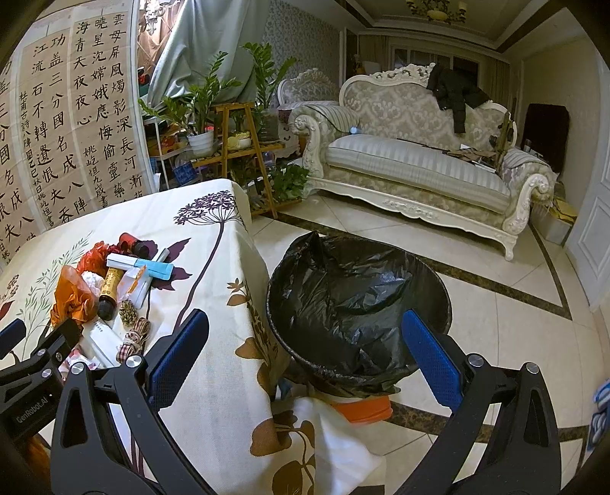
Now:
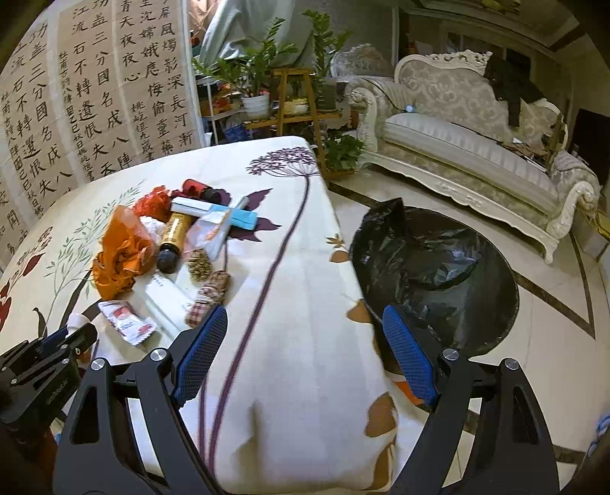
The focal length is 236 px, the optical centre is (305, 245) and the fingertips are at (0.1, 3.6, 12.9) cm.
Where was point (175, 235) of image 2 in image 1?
[110, 288]
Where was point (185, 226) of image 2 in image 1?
[118, 279]
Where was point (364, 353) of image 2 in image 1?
[249, 385]
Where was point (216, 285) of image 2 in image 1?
[137, 330]
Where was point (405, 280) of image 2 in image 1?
[332, 309]
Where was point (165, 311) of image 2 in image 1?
[104, 351]
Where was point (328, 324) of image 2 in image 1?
[221, 361]
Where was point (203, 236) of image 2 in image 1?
[126, 289]
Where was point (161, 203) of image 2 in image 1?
[99, 258]
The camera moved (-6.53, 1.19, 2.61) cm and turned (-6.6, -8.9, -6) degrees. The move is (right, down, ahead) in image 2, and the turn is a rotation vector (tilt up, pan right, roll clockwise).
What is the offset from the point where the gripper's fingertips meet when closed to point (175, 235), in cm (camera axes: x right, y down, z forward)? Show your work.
Match in image 1: (110, 288)
Lens distortion: too large to triangulate
Depth by eye ~ 20.5 cm
Right of the camera ~ -12.7 cm
Down from the camera ~ -1.0 cm
Offset = (right, down, depth) - fingertips = (-12.7, -1.0, 20.5) - (0.1, 3.6, 12.9) = (-12.8, -4.6, 7.6) cm
Between the fingers? no
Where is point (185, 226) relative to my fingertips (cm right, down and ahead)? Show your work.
Match in image 1: (118, 279)
Lens distortion: too large to triangulate
Depth by eye ~ 22.2 cm
Right of the camera ~ -12.5 cm
Down from the camera ~ -2.0 cm
Offset = (right, down, depth) - fingertips = (-12.5, -2.0, 22.2) - (0.1, 3.6, 12.9) = (-12.6, -5.6, 9.3) cm
Between the fingers? no
